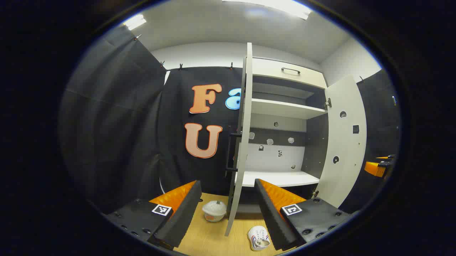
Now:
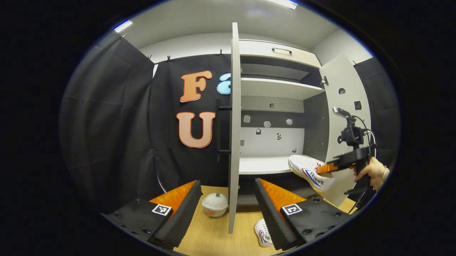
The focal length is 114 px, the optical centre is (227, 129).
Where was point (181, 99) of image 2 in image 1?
[191, 110]
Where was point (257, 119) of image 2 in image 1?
[261, 136]
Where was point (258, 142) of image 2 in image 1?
[260, 158]
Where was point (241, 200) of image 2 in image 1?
[239, 209]
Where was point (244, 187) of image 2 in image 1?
[242, 198]
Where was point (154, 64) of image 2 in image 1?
[166, 70]
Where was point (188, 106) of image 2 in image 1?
[197, 117]
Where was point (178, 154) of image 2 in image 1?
[182, 161]
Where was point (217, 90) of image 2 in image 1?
[225, 104]
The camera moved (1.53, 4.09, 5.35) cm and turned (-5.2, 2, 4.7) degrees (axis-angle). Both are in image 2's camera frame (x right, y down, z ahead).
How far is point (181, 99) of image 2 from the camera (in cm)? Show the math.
In image 1: (191, 110)
Lens distortion: too large to triangulate
Depth by eye: about 95.3 cm
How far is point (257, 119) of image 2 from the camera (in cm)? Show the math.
In image 1: (261, 136)
Lens distortion: small
Without the rotation = (261, 136) rotated by (5.2, -2, -4.7) degrees = (257, 123)
Disparity in y = 123 - 119 = 4 px, too small to triangulate
Depth by eye: about 73.9 cm
